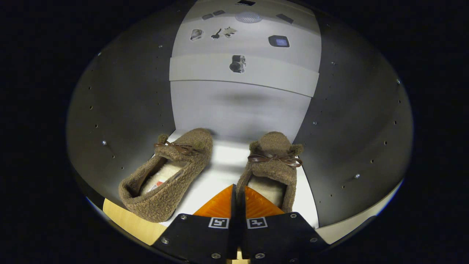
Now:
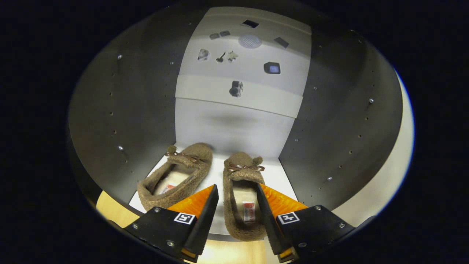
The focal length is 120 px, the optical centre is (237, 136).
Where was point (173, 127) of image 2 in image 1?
[170, 114]
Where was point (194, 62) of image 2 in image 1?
[186, 42]
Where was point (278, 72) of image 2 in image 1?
[287, 45]
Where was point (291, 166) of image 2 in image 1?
[308, 156]
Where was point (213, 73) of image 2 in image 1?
[209, 50]
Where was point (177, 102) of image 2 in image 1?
[172, 86]
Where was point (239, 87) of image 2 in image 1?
[241, 62]
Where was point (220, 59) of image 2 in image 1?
[216, 35]
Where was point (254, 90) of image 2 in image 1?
[260, 64]
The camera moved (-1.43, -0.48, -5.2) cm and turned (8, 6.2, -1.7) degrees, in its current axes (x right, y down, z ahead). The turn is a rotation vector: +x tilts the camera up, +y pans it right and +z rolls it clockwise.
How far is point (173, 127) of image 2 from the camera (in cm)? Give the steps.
Same point in image 1: (170, 114)
Lens distortion: too large to triangulate
Depth ≈ 31.0 cm
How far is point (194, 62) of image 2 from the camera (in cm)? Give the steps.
Same point in image 1: (186, 42)
Lens distortion: too large to triangulate
Depth ≈ 24.4 cm
